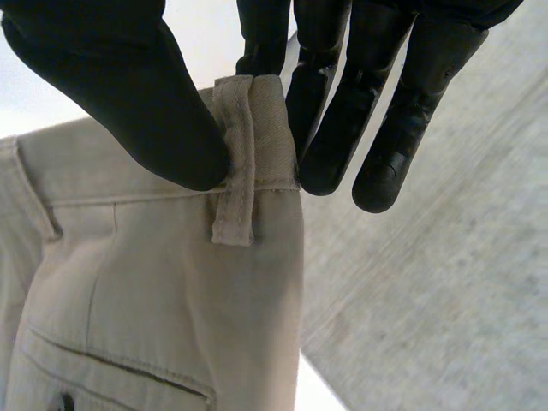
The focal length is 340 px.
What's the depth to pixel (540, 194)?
58.7 cm
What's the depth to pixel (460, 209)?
64.3 cm
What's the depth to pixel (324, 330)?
70.8 cm
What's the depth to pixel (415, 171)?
69.8 cm
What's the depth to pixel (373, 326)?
66.5 cm
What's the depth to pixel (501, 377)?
55.4 cm
